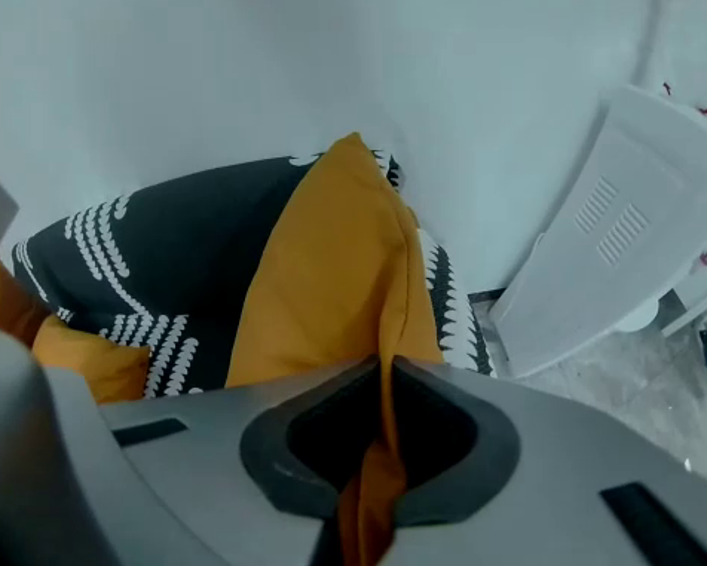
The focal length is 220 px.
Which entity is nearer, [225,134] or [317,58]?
[317,58]

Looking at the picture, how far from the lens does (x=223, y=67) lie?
207mm

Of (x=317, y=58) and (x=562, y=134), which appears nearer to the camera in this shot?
(x=317, y=58)

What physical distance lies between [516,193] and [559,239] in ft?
0.590

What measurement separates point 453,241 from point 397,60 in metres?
0.385

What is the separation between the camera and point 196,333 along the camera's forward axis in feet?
1.619

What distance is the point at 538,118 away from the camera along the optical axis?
0.787 feet

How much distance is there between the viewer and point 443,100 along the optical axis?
0.804ft

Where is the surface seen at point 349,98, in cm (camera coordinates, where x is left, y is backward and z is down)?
(1.3, -25.3, -25.6)

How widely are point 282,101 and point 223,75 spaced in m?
0.097

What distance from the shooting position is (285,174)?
0.323m

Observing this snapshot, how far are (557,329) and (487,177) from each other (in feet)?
1.462

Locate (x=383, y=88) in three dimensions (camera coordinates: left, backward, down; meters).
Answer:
(-0.035, -0.239, -0.268)

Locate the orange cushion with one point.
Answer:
[334, 263]

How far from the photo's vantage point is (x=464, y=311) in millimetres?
290

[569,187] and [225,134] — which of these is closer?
[225,134]

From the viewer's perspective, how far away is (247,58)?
202 millimetres

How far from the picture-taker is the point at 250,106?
0.257 meters
